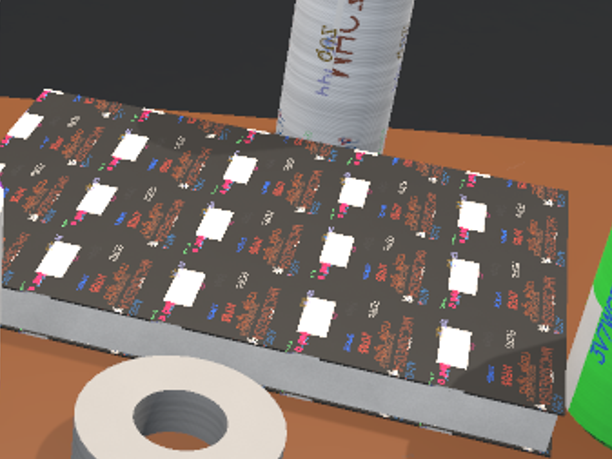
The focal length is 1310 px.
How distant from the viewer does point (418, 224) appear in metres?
0.571

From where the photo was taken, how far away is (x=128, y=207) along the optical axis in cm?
54.7

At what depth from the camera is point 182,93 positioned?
275.4 cm

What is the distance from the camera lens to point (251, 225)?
549 millimetres

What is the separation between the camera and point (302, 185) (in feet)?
1.920

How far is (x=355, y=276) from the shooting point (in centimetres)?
52.7

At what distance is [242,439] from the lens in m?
0.431

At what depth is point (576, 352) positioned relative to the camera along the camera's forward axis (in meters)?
0.492

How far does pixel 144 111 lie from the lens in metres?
0.627
